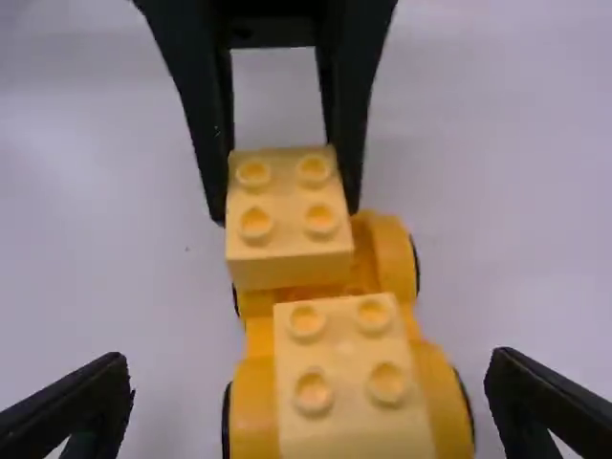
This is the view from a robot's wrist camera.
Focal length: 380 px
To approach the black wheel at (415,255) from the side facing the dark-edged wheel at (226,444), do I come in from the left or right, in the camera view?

left

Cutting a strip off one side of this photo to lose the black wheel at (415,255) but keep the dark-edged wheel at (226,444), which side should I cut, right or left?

right

